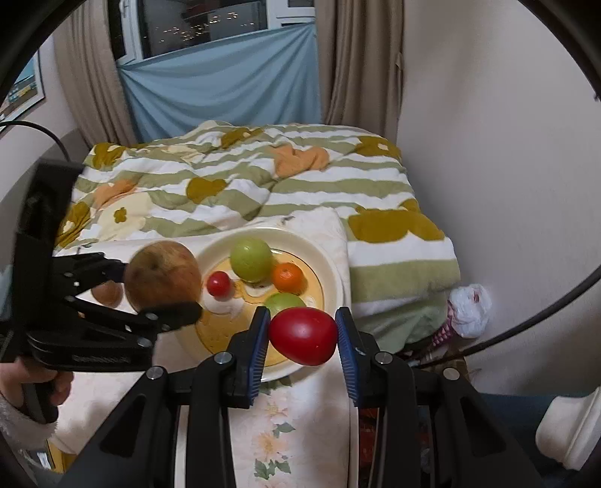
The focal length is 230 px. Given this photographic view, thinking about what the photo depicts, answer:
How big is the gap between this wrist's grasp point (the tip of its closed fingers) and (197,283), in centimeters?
9.0

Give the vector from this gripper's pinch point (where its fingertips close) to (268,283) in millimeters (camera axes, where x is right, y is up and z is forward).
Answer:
(-42, 4, 156)

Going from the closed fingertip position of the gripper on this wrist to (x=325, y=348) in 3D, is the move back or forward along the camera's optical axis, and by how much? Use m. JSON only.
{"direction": "back", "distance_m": 0.028}

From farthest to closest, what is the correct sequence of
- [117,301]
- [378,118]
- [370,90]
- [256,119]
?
[256,119] > [378,118] > [370,90] > [117,301]

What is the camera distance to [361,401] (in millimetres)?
61

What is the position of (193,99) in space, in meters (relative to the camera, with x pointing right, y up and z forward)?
(-0.687, 1.010, 1.103)

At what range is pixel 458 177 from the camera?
616 millimetres

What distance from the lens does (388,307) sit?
0.45 meters

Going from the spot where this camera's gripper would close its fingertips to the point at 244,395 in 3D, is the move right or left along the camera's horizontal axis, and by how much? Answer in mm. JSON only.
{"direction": "left", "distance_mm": 19}

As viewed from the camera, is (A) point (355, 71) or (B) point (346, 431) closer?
(B) point (346, 431)

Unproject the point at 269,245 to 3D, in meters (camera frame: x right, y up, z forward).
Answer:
(-0.042, 0.015, 0.314)

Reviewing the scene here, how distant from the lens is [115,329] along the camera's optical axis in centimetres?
9.9

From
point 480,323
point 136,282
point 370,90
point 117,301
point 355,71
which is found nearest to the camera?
point 136,282

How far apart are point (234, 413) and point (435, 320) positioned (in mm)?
542

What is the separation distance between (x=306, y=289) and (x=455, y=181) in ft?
2.32

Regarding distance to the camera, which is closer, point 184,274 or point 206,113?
point 184,274

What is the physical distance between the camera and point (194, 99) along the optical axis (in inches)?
43.65

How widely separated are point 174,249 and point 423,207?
39.55 inches

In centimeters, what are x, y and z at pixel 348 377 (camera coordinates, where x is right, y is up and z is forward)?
(1.8, -4.7, 8.0)

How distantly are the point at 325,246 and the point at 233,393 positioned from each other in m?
0.27

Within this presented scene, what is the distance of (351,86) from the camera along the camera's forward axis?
962 millimetres

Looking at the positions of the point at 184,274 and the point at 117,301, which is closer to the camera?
the point at 184,274

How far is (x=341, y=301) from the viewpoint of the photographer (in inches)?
9.22

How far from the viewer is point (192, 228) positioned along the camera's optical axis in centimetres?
54.9

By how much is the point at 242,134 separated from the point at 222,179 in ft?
1.33

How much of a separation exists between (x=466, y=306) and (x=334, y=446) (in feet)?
1.84

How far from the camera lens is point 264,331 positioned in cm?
10.1
